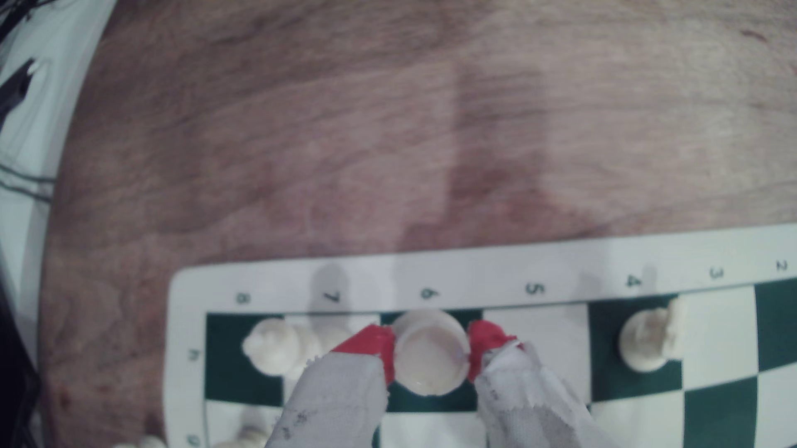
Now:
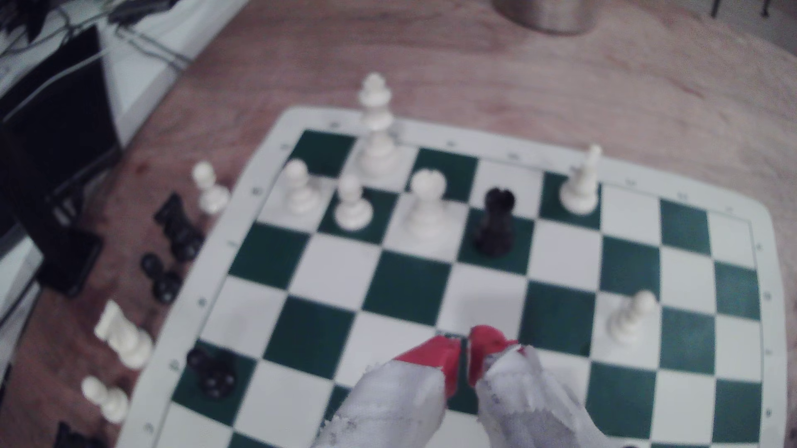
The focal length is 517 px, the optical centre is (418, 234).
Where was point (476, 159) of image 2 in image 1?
[476, 313]
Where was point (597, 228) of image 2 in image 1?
[678, 387]
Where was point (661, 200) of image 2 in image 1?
[757, 288]
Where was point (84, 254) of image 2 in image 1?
out of view
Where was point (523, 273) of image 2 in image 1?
out of view
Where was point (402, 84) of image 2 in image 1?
[317, 170]
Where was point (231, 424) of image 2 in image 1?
out of view
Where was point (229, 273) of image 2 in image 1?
out of view
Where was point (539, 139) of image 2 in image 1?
[568, 231]
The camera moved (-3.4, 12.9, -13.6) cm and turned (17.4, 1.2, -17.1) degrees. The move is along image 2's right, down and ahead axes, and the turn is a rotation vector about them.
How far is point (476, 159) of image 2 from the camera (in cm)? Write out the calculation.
In image 1: (476, 313)
Lens distortion: small
Without the rotation = (476, 313) rotated by (-17.4, -1.2, 17.1) degrees = (417, 498)
Parallax in y = 498 - 159 = 339 px
Pixels from centre = 498 - 234 = 264 px
Depth = (focal length · move down - pixels from centre · move ahead) / parallax = (517 · 12.9 - 264 · (-13.6)) / 339 = (6669.3 - (-3590.4)) / 339 = 10259.7 / 339 = 30.3 cm
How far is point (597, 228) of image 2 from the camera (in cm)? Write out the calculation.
In image 1: (678, 387)
Lens distortion: too large to triangulate
Depth ≈ 27.0 cm
